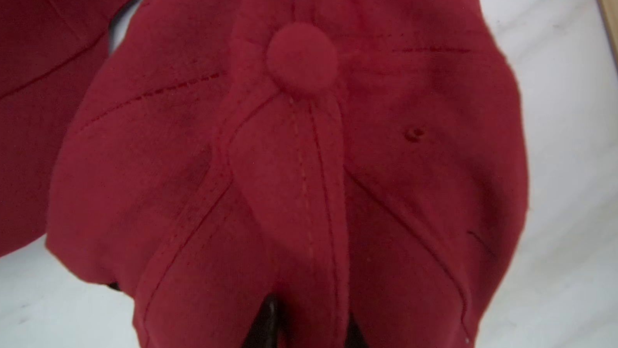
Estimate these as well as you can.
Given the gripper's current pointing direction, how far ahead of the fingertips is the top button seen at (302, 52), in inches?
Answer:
0.6 inches
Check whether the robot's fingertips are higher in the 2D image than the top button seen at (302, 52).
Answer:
no
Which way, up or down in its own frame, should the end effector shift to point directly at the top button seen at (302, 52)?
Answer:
up
